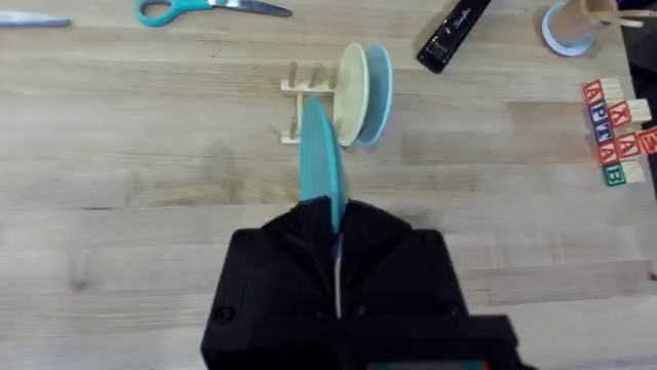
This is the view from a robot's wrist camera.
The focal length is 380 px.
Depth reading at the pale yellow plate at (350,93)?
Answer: 42.1cm
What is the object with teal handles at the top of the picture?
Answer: A pair of scissors
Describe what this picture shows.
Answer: A black gripper holds a blue plate over a wooden table, near a small rack with a cream plate and another blue plate, with scissors, a black object and lettered blocks around the edges.
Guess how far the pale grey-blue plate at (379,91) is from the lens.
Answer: 39.4cm
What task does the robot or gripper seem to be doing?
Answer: It seems to be moving a blue plate into or out of a small dish rack.
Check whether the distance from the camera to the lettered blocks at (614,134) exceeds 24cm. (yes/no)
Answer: Yes
